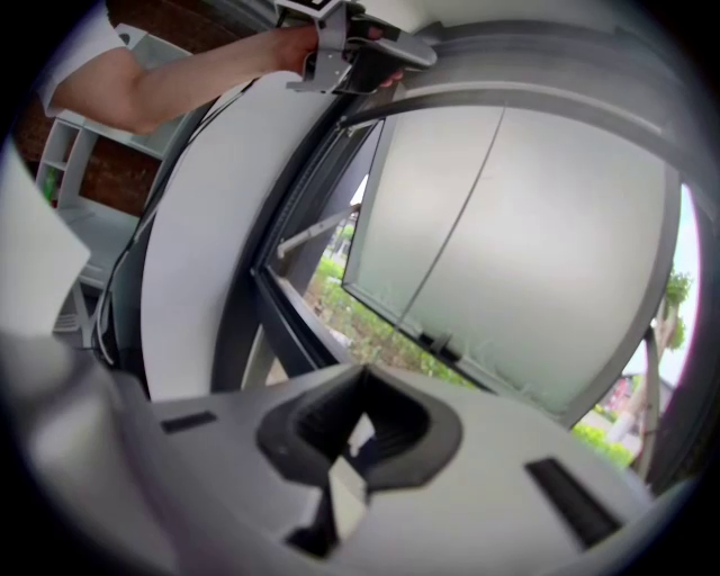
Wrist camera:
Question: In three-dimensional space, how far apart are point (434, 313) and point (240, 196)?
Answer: 0.594 meters

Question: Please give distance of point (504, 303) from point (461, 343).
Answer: 0.144 meters

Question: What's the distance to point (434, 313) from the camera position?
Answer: 0.430 meters

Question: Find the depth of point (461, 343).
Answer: 0.380 meters

